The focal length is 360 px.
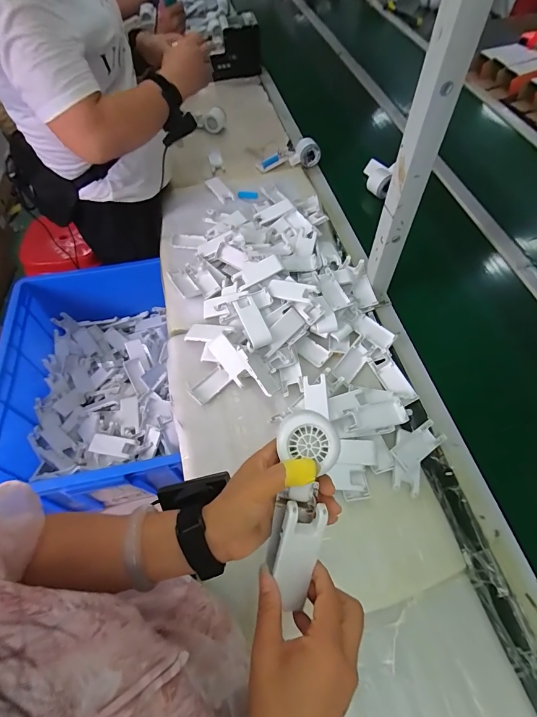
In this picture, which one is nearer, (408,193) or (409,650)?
(409,650)

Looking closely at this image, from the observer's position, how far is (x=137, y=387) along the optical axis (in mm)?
809

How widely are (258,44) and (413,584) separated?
162.3 centimetres

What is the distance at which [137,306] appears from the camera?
38.14 inches

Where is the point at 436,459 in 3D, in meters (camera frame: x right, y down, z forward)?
(0.265, 0.159, 0.565)

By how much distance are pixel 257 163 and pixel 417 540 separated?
0.96m

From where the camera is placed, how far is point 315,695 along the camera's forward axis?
241 millimetres

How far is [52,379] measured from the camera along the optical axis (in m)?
0.86

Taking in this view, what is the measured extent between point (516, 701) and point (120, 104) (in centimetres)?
95.3

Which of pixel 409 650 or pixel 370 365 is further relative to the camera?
pixel 370 365

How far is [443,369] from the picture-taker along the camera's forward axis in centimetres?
81.2

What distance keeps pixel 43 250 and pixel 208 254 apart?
2.358 ft

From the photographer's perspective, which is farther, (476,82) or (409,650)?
(476,82)

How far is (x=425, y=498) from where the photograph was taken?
520mm

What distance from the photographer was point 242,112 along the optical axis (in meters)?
1.15

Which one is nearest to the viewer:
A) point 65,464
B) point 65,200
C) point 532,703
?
point 532,703

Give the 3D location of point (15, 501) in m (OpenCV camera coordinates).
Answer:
(-0.214, 0.120, 0.302)

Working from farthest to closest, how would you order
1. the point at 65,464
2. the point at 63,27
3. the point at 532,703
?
the point at 65,464
the point at 63,27
the point at 532,703

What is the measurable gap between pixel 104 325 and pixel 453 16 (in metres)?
0.92

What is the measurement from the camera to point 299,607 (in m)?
0.33

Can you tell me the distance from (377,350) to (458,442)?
201mm

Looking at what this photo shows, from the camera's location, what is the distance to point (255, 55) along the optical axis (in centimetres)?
127.8

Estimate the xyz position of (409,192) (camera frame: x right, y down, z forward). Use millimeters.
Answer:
(220, -257, 556)
